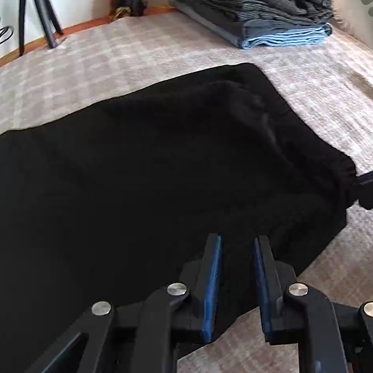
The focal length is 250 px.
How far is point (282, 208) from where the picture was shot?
0.545 feet

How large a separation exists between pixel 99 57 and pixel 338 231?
0.37 metres

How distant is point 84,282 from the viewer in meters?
0.15

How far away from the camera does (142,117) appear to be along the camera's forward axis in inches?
8.38

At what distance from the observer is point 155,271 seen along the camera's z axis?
0.15m

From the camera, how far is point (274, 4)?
280 mm

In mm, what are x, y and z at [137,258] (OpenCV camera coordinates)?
(-33, 47, 156)

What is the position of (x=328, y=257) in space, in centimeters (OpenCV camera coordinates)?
(10.6, 5.6, 16.1)

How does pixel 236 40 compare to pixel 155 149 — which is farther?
pixel 236 40

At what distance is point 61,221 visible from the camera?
0.17 m

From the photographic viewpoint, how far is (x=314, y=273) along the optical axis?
0.15 m

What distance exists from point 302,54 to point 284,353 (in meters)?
0.42

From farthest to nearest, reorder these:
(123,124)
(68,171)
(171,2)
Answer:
1. (171,2)
2. (123,124)
3. (68,171)

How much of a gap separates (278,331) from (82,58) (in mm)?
396

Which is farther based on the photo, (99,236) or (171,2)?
(171,2)

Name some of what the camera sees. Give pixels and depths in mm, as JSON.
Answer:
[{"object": "black pants", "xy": [108, 188], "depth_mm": 182}]

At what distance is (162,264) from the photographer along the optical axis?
0.505ft

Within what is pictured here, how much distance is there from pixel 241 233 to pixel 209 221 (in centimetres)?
2.3
